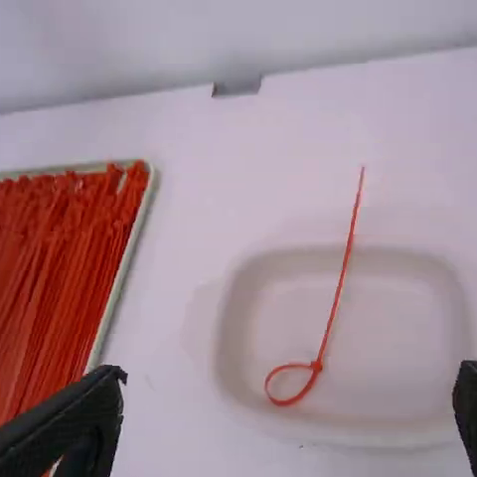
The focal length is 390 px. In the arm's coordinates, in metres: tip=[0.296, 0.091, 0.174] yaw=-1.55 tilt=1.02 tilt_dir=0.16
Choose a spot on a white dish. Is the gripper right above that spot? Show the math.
White dish: pixel (257, 328)
Where the gripper would land: (356, 442)
Gap right in the picture ≈ -0.077 m
Gap up in the picture ≈ 0.090 m
Picture right, in the arm's axes = (cos(yaw), sin(yaw)) = (cos(-1.55), sin(-1.55)) = (0.021, -1.000)
Picture up, in the arm's axes = (-sin(yaw), cos(yaw)) = (1.000, 0.021)
Move = gap right × picture right + gap up × picture up = -0.077 × (0.021, -1.000) + 0.090 × (1.000, 0.021) = (0.088, 0.079) m
New position = tip + move = (0.296, 0.091) + (0.088, 0.079) = (0.384, 0.170) m
Length of the move = √(0.088² + 0.079²) = 0.118 m
Lined up (within 0.02 m)? 0.118 ≥ 0.02, so no
